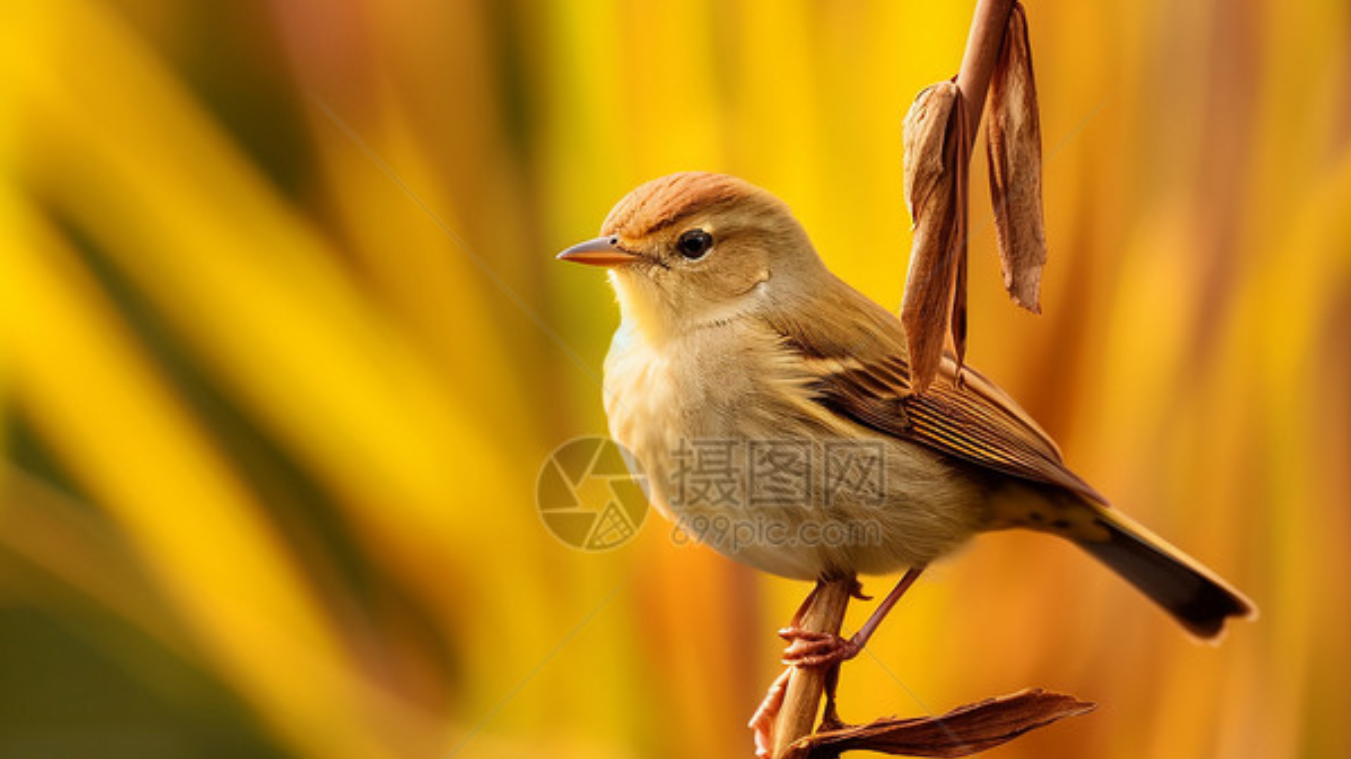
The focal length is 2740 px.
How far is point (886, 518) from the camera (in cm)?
43.1
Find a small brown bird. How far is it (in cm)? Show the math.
Location: (830, 416)
Edge pixels: (559, 254), (1216, 633)
Size in the image = sqrt((1216 - 559)^2 + (633 - 254)^2) = 758 px
Real size ≈ 12.6 cm
Distance from the camera = focal length * real size / size in the image = 2740 * 12.6 / 758 = 45.5 cm
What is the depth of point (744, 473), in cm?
43.4
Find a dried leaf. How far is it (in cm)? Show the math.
Location: (1017, 166)
Edge pixels: (1015, 5), (1024, 306)
Size in the image = sqrt((1024 - 1015)^2 + (306 - 5)^2) = 301 px
Real size ≈ 3.9 cm
Distance from the camera = focal length * real size / size in the image = 2740 * 3.9 / 301 = 35.5 cm
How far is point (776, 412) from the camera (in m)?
0.450
